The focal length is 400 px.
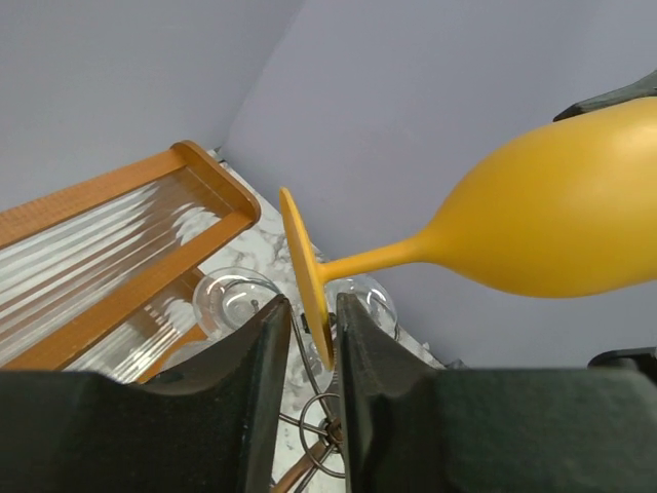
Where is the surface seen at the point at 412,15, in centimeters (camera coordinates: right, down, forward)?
(13.4, -39.4, 66.7)

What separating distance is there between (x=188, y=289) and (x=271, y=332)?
15.53 inches

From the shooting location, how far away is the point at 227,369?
3.11 inches

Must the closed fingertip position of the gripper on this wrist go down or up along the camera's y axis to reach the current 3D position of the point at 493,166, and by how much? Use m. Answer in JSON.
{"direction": "up", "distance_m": 0.054}

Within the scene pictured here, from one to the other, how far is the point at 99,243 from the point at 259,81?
62.5 centimetres

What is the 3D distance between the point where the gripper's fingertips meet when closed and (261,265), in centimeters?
63.7

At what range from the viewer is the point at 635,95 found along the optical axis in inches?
7.50

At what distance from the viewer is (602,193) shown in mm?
147

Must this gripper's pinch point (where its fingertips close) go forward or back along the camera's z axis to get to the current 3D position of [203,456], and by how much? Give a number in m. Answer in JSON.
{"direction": "back", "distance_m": 0.091}

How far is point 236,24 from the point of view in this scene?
0.62 metres

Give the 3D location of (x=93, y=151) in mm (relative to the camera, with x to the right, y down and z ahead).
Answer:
(-343, -144, 574)

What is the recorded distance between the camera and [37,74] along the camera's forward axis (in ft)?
1.34

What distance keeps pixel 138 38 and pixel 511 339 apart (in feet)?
2.83

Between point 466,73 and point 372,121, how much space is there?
187 mm

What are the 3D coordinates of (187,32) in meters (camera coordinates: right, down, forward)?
(-0.198, -0.300, 0.545)

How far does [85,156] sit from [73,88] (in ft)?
0.43

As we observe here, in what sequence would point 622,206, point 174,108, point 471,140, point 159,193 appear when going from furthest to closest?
point 471,140 > point 174,108 > point 159,193 > point 622,206

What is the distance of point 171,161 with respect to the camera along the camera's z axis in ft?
1.23

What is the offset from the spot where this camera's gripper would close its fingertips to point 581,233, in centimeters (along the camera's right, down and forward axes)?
(10.1, -2.5, 0.1)

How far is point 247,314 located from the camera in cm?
28.1

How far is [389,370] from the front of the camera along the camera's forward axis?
78 mm

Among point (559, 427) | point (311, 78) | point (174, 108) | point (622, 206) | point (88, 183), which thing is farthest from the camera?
point (311, 78)

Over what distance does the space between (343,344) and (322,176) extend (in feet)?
2.58

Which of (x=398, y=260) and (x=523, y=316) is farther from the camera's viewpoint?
(x=523, y=316)

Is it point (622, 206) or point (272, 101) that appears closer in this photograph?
point (622, 206)

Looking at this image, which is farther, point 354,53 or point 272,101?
point 272,101

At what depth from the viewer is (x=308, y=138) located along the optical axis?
0.84 m
